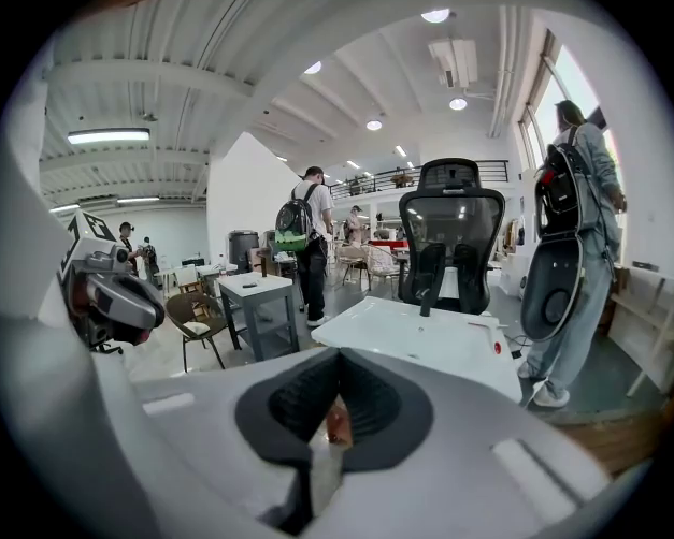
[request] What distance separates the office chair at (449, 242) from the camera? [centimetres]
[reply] 70.4 cm.
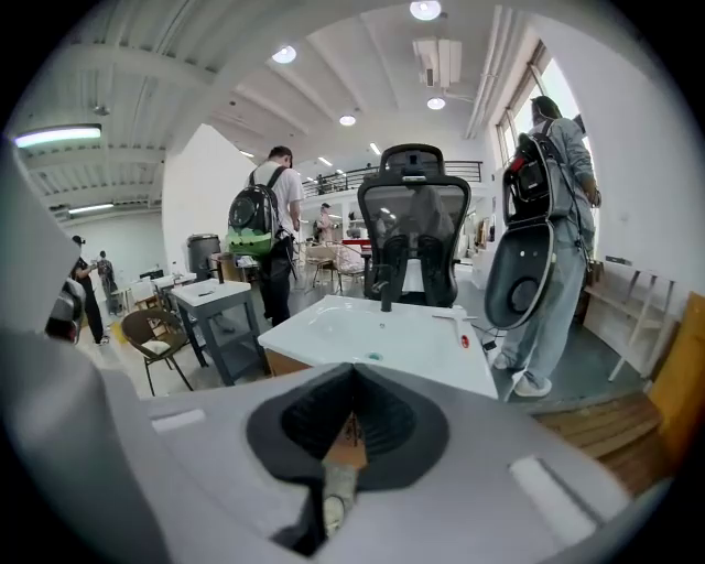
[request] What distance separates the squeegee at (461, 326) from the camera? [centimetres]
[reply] 46.5 cm.
